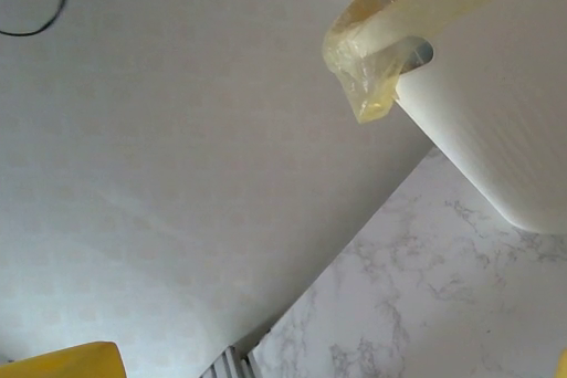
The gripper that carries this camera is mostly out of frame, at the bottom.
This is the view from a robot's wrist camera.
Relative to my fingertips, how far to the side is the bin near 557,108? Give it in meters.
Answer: I'd say 0.175 meters to the right.
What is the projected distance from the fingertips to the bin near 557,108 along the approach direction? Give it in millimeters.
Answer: Roughly 281 millimeters ahead of the tips.
